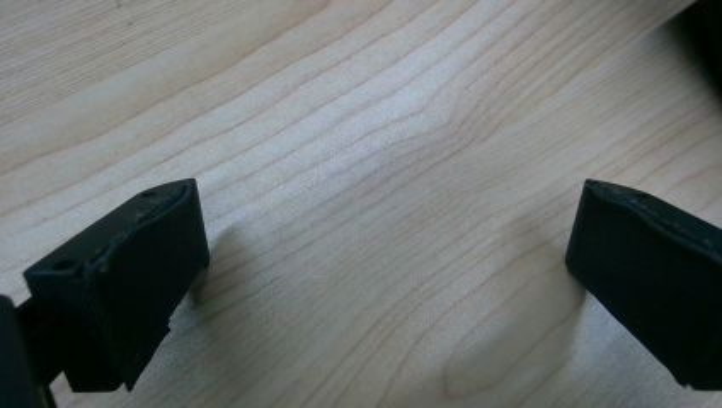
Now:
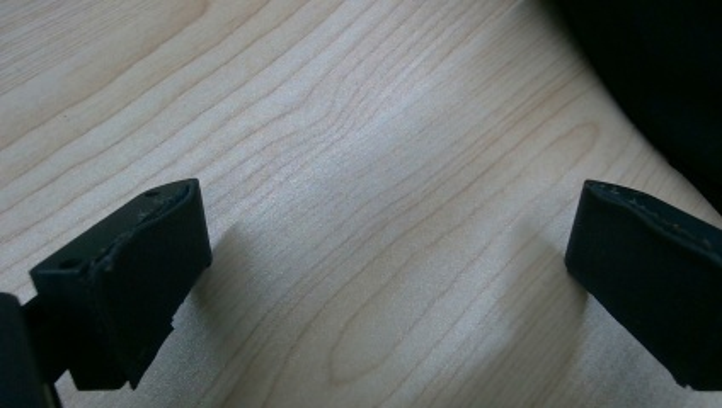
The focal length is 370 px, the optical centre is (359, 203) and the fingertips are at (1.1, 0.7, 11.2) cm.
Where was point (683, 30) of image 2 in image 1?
out of view
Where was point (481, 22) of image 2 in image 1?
[608, 47]
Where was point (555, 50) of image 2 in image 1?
[688, 84]
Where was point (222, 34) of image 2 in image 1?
[345, 28]
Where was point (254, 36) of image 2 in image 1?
[377, 34]
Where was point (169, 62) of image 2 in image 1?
[291, 50]
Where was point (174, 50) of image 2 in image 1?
[296, 39]
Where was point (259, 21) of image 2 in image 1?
[382, 19]
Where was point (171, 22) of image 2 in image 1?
[294, 11]
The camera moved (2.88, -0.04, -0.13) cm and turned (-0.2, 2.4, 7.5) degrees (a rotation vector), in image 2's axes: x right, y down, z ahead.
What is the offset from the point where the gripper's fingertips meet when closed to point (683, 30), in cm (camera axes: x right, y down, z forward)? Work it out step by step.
Match in image 1: out of view, so can't triangulate
Depth by eye ≈ 9.6 cm
Right of the camera = (x - centre x) * depth / focal length = (683 - 359) * 9.6 / 370 = 8.4 cm
Down from the camera = (y - centre y) * depth / focal length = (30 - 203) * 9.6 / 370 = -4.5 cm
From the fingertips = (right, down, depth) - fingertips = (8.4, -4.5, 9.6) - (1.1, 0.7, 11.2) = (7.3, -5.2, -1.6) cm
If I closed now, would that point be between the fingertips? no
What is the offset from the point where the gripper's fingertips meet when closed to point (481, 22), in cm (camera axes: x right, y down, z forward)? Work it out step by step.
Match in image 1: (608, 47)
Lens distortion: small
With the camera's turn undone = (608, 47) rotated by (0.2, -2.4, -7.5) degrees = (565, 20)
Parallax in x = 565 - 481 = 84 px
Pixels from centre = 565 - 359 = 206 px
Depth = (focal length * move right - pixels from centre * move ahead) / parallax = (370 * 2.88 - 206 * (-0.13)) / 84 = (1065.6 - (-26.78)) / 84 = 1092.38 / 84 = 13.0 cm
Right of the camera = (x - centre x) * depth / focal length = (481 - 359) * 13.0 / 370 = 4.3 cm
Down from the camera = (y - centre y) * depth / focal length = (22 - 203) * 13.0 / 370 = -6.4 cm
From the fingertips = (right, down, depth) - fingertips = (4.3, -6.4, 13.0) - (1.1, 0.7, 11.2) = (3.2, -7.1, 1.8) cm
If I closed now, would that point be between the fingertips? no
